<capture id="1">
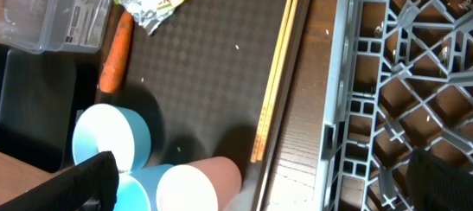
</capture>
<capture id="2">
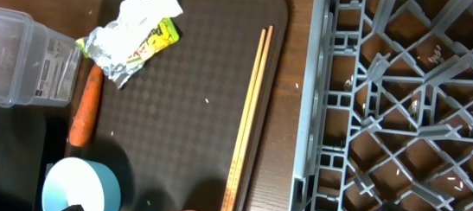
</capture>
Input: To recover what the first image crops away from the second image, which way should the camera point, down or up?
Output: up
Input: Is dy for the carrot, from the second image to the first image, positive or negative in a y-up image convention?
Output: positive
